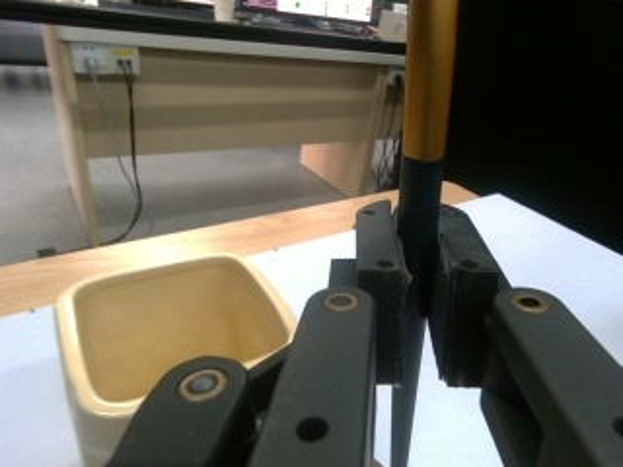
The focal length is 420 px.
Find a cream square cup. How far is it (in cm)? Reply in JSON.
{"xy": [146, 318], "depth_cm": 20.8}
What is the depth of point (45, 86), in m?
3.054
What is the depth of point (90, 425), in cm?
13.7
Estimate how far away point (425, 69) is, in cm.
8.0
